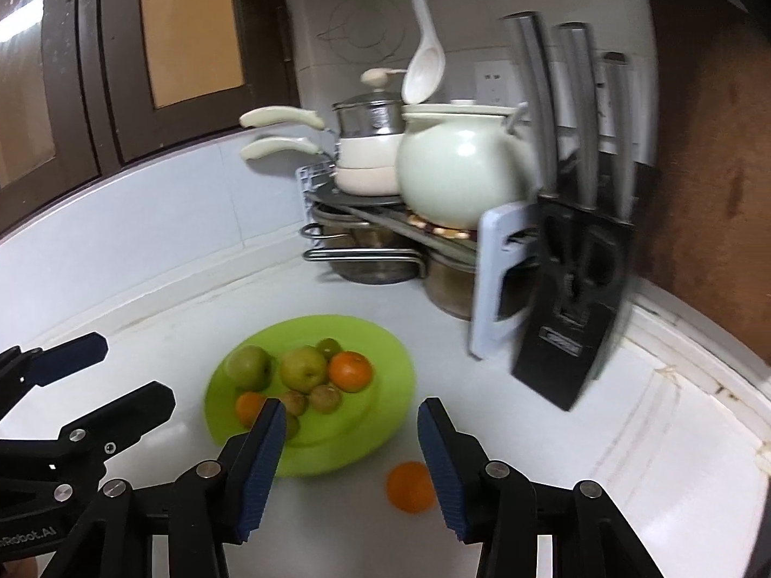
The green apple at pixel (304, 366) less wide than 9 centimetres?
yes
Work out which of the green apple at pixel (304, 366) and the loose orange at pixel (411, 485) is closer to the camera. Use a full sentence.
In the comparison between the green apple at pixel (304, 366) and the loose orange at pixel (411, 485), the closer to the camera is the loose orange.
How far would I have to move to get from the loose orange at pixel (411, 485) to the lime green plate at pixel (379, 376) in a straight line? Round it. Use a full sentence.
Measured point to point, the loose orange at pixel (411, 485) and the lime green plate at pixel (379, 376) are 14 centimetres apart.
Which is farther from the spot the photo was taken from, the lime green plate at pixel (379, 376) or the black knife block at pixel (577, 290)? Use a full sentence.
When the lime green plate at pixel (379, 376) and the black knife block at pixel (577, 290) are compared by camera distance, the farther is the lime green plate.
